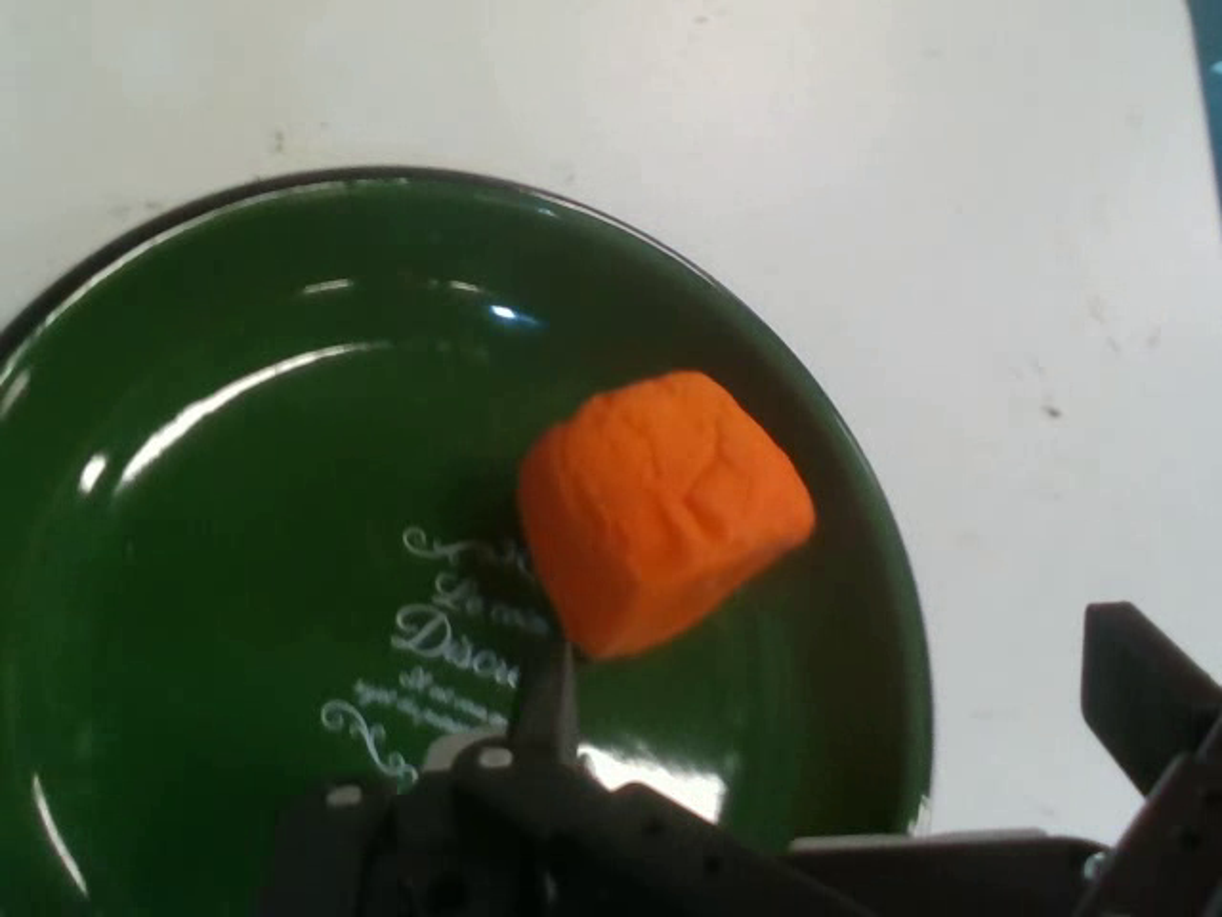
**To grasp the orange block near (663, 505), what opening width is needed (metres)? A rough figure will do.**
Roughly 0.06 m.

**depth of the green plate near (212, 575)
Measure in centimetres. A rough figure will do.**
Roughly 26 cm.

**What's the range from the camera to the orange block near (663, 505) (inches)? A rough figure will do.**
Roughly 10 in.

